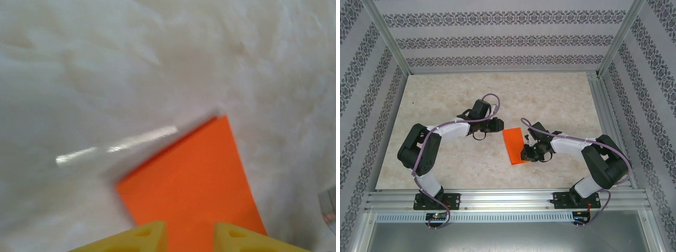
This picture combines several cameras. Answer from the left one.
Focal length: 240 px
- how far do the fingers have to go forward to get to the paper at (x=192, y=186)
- Something like 6.7 cm.
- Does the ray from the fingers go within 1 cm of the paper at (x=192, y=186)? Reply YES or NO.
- NO
